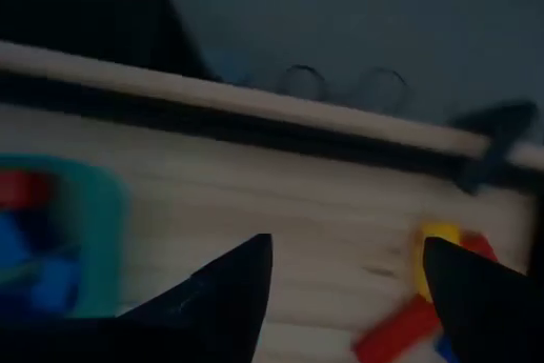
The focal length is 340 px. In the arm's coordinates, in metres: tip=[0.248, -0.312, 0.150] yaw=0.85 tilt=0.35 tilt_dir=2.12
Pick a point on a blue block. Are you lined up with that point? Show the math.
Blue block: pixel (4, 245)
Going straight down, the gripper lands at: (312, 208)
Offset right in the image ≈ -0.189 m
Offset up in the image ≈ -0.020 m
Image right, in the arm's axes = (cos(yaw), sin(yaw)) = (cos(0.85), sin(0.85)) = (0.660, 0.751)
Image up, in the arm's axes = (-sin(yaw), cos(yaw)) = (-0.751, 0.660)
Move = offset right × image right + offset up × image up = -0.189 × (0.660, 0.751) + (-0.020) × (-0.751, 0.660) = (-0.110, -0.155) m
Target = tip + move = (0.248, -0.312) + (-0.110, -0.155) = (0.138, -0.467) m
Distance to move = √((-0.110)² + (-0.155)²) = 0.190 m
Lined up (within 0.02 m)? 0.190 ≥ 0.02, so no
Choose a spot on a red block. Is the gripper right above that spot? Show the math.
Red block: pixel (414, 323)
Going straight down, the gripper lands at: (312, 208)
Offset right in the image ≈ 0.080 m
Offset up in the image ≈ -0.091 m
Image right, in the arm's axes = (cos(yaw), sin(yaw)) = (cos(0.85), sin(0.85)) = (0.660, 0.751)
Image up, in the arm's axes = (-sin(yaw), cos(yaw)) = (-0.751, 0.660)
Move = offset right × image right + offset up × image up = 0.080 × (0.660, 0.751) + (-0.091) × (-0.751, 0.660) = (0.121, 0.000) m
Target = tip + move = (0.248, -0.312) + (0.121, 0.000) = (0.369, -0.312) m
Distance to move = √(0.121² + 0.000²) = 0.121 m
Lined up (within 0.02 m)? 0.121 ≥ 0.02, so no
